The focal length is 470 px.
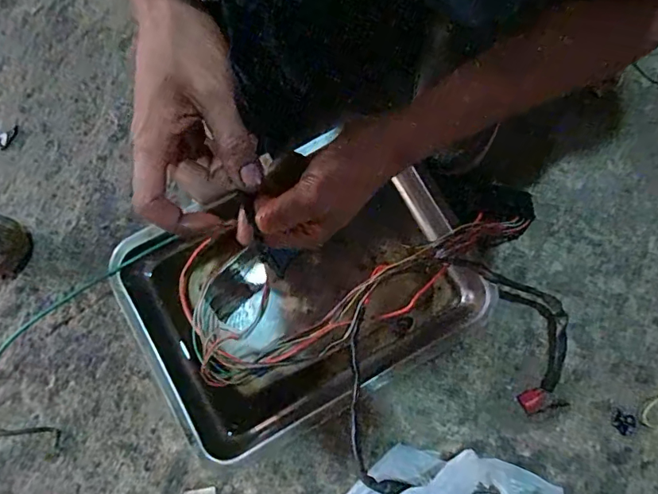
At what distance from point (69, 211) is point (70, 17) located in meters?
0.258

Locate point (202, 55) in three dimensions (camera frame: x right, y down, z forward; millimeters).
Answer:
(-79, -119, 290)

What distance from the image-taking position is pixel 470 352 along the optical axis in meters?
0.529

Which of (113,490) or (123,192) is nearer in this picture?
(113,490)

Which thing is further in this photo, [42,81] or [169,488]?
[42,81]

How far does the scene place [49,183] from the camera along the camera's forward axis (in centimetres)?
55.7

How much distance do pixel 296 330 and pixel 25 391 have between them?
303mm

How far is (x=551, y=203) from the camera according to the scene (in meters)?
0.557

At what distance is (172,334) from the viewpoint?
0.517 meters

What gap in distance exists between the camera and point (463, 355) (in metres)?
0.528

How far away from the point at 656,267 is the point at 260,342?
18.20 inches

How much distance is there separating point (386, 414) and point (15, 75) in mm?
606

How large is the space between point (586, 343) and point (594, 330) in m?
0.018

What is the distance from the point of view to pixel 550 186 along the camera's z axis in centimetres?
56.0

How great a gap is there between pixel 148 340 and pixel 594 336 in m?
0.488

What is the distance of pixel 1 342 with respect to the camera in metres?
0.522

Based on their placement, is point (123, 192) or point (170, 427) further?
point (123, 192)

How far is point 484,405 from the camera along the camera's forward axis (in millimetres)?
519

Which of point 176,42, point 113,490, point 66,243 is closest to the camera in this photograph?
point 176,42

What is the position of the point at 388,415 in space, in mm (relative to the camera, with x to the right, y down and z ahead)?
(65, 184, 510)

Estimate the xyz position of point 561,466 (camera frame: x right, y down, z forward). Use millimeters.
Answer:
(248, 234, 500)

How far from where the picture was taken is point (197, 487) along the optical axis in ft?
1.617

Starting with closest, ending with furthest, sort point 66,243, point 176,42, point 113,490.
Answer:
point 176,42, point 113,490, point 66,243
